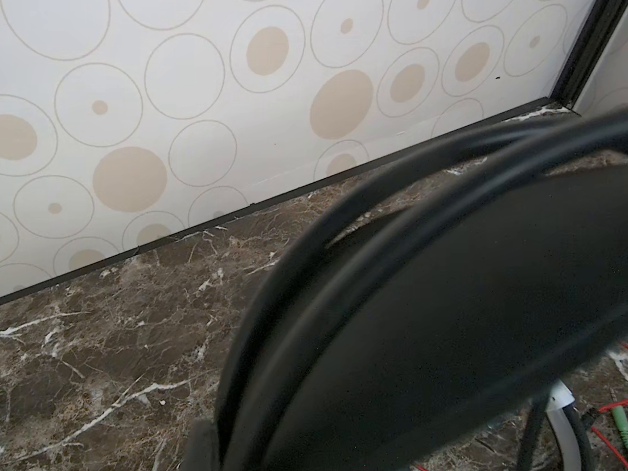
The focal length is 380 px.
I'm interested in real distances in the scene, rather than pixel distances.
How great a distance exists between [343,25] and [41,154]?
42.0 cm

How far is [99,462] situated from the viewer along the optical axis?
371mm

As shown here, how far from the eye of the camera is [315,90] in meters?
0.561

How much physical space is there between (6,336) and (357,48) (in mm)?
612

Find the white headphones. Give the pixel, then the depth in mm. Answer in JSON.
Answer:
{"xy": [565, 434], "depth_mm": 401}

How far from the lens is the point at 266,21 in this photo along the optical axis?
46.0 centimetres

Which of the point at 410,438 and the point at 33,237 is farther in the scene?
the point at 33,237

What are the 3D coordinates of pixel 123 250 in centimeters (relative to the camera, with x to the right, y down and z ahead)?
(-30.8, 2.3, 56.8)

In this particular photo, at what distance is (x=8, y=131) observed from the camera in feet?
1.247

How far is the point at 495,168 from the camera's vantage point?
76 millimetres

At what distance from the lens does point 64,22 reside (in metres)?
0.346

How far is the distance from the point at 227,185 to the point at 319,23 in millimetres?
250

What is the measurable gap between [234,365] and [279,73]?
491 mm

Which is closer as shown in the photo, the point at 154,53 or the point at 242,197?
the point at 154,53

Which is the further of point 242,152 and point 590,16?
point 590,16

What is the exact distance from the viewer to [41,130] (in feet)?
1.309

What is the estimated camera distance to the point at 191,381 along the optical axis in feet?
1.405

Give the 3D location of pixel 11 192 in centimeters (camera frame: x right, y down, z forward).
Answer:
(-39.5, -5.3, 42.4)

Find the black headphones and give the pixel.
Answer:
[452, 328]
